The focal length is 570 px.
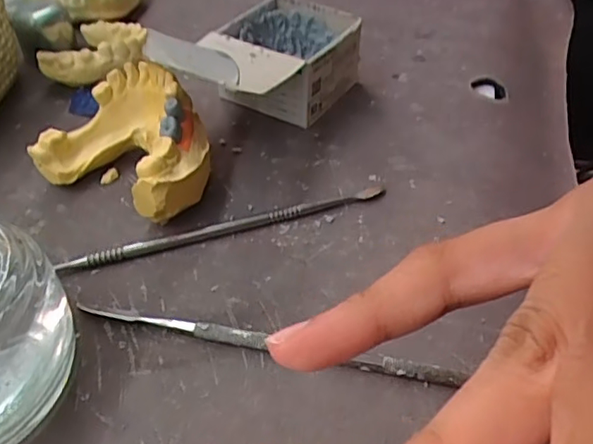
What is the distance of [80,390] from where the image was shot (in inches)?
6.91

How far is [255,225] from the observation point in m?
0.227

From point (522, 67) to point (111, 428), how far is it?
30.9cm

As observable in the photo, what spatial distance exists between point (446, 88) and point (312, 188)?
0.110 metres

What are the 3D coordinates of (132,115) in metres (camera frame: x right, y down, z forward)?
(-0.072, -0.047, 0.250)

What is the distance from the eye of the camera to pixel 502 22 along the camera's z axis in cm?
38.4

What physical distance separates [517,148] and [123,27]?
22.4 centimetres

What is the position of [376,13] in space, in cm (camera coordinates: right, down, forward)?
(5.1, -13.5, 36.7)

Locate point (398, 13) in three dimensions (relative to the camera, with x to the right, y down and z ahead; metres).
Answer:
(0.066, -0.135, 0.366)

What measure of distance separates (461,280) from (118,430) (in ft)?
0.370

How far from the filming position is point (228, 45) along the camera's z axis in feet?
0.874

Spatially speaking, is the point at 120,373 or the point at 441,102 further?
the point at 441,102

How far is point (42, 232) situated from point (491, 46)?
0.281m

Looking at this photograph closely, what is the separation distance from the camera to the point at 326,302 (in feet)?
0.665

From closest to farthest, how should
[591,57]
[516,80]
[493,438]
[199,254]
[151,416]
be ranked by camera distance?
[493,438]
[151,416]
[199,254]
[516,80]
[591,57]

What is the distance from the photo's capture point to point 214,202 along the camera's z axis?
0.237 m

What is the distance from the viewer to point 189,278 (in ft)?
0.687

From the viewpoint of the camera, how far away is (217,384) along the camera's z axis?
0.179 meters

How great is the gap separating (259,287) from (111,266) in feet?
0.187

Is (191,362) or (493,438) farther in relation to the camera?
(191,362)

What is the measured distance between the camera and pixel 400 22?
1.171 ft

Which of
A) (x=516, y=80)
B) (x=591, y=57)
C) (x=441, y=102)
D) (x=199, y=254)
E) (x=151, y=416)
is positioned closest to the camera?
(x=151, y=416)

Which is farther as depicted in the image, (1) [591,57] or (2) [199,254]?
(1) [591,57]
